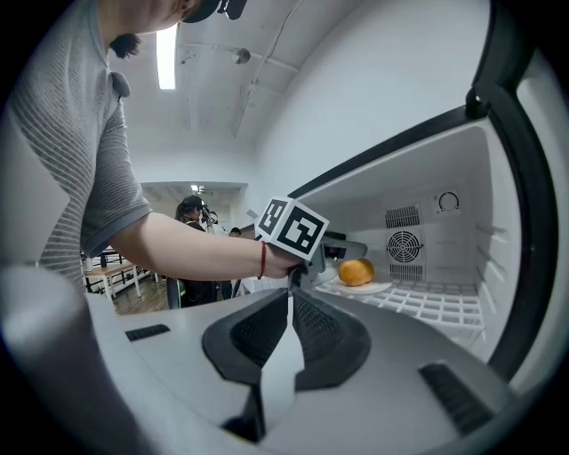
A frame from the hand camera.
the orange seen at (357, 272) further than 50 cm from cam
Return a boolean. false
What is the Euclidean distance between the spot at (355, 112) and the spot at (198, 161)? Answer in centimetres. 254.7 cm
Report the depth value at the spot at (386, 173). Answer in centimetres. 17.7 cm
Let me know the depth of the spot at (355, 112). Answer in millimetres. 740 mm
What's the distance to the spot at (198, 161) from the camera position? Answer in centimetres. 209.8 cm
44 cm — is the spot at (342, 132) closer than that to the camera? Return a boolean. false
